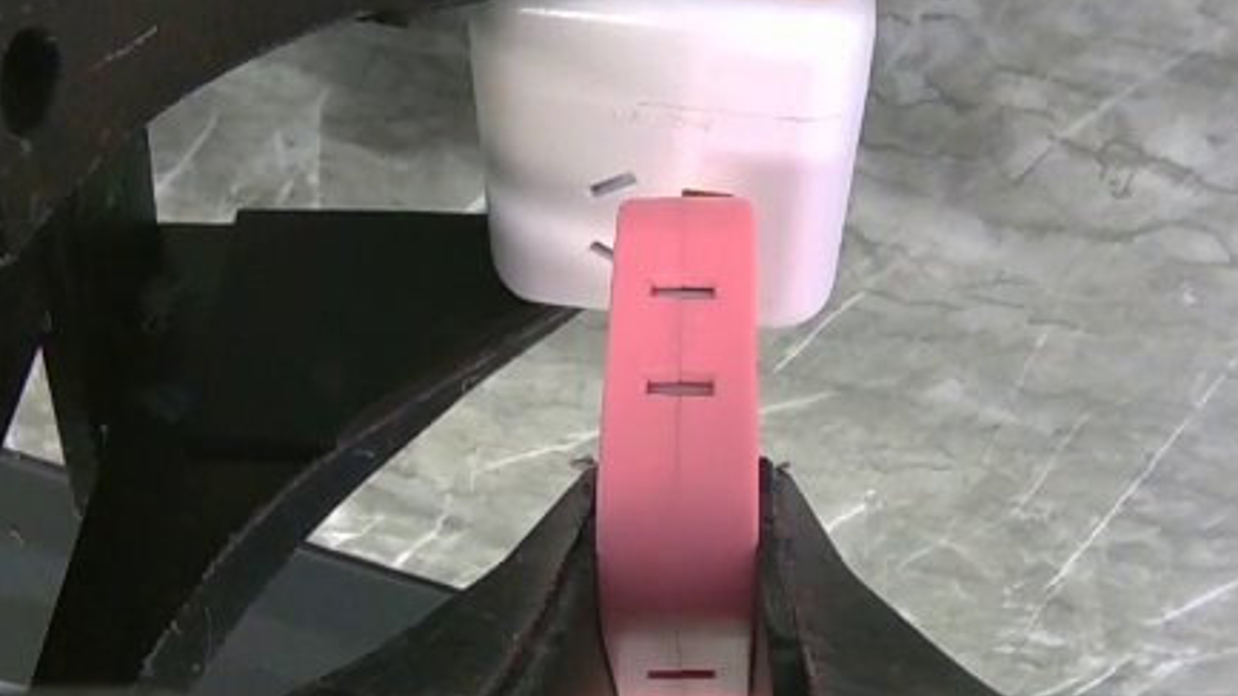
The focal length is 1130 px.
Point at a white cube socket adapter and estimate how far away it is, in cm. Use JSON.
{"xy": [700, 69], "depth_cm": 15.2}
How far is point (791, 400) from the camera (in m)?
0.271
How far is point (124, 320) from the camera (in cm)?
17.0
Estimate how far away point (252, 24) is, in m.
0.106
